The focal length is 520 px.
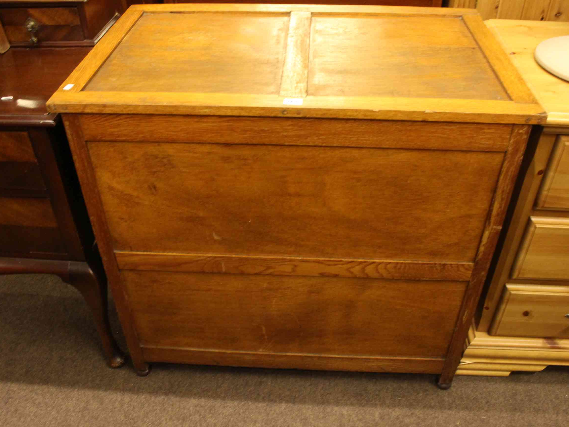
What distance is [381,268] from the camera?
3.55 feet

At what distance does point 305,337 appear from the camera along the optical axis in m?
1.24

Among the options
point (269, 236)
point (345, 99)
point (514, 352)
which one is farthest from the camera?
point (514, 352)

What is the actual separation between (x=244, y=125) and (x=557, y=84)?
62 cm

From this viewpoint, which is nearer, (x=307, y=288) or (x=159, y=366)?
(x=307, y=288)

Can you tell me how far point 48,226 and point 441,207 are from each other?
2.61ft

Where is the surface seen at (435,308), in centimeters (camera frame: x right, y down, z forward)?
(33, 21, 116)

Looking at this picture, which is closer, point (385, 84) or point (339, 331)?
point (385, 84)

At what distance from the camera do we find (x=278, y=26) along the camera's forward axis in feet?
3.75

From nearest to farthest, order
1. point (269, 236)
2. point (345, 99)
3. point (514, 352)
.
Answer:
point (345, 99) < point (269, 236) < point (514, 352)

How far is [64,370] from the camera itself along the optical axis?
1377 mm

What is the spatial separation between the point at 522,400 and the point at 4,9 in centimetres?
156

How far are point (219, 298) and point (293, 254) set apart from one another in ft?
0.73

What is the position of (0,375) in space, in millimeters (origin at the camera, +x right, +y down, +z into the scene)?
(-740, 422, 1367)

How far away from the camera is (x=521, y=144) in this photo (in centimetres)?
89

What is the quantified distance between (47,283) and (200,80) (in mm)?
1018

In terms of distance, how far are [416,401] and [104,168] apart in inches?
36.4

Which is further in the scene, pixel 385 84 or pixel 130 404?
pixel 130 404

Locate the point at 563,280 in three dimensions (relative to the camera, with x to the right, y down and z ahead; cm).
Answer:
(62, 15, 116)

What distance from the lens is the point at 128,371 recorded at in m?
1.38

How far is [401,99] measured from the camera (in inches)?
34.8

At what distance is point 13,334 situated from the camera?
148 cm

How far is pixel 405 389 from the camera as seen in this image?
1329 mm
